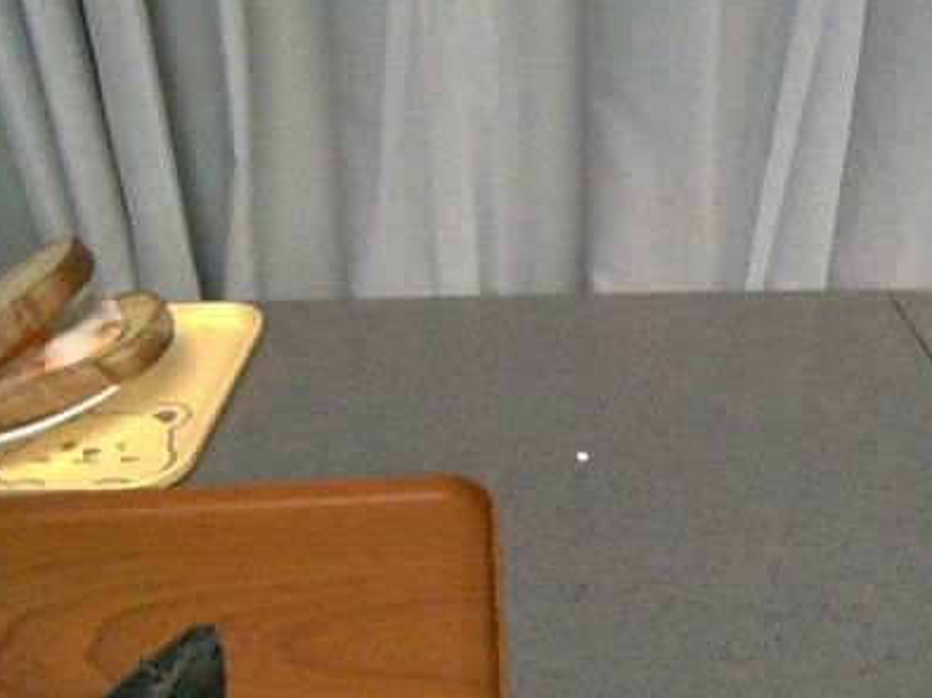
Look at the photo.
Query: Which way is the brown tray at pixel (351, 592) from the fingertips, left or right, and how far in cm?
Result: 9.9 cm left.
Query: What's the approach-axis offset to the brown tray at pixel (351, 592) from the fingertips in cm?
Result: Around 28.1 cm.
